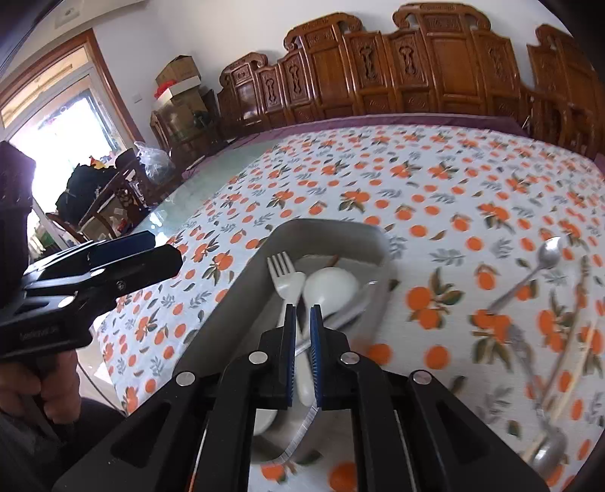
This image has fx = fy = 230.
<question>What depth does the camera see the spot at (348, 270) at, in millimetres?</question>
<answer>241</answer>
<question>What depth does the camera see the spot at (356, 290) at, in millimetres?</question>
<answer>205</answer>
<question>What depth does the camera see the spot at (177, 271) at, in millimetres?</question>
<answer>118</answer>
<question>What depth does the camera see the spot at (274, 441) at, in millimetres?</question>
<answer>143</answer>
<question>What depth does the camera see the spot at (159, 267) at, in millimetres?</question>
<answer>109</answer>
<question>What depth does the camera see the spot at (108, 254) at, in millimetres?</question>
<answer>140</answer>
